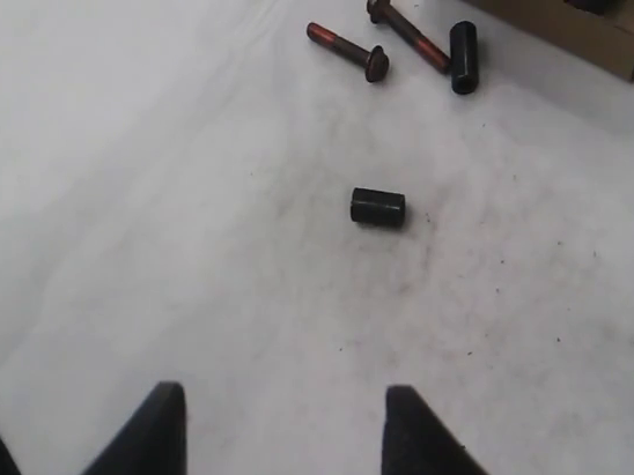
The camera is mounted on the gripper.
The actual length of the loose sleeve at 378,208 is close to 3.0 cm.
A gripper closing on the loose sleeve at 378,208 needs an opening of about 2.0 cm.
